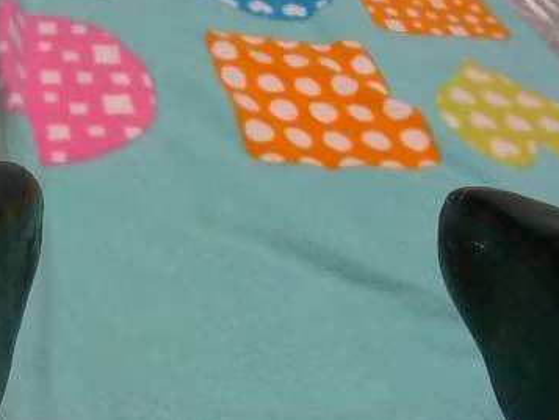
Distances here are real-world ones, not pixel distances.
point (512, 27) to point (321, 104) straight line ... 27.8 centimetres
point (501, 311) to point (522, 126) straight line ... 44.3 centimetres
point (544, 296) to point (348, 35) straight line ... 47.1 centimetres
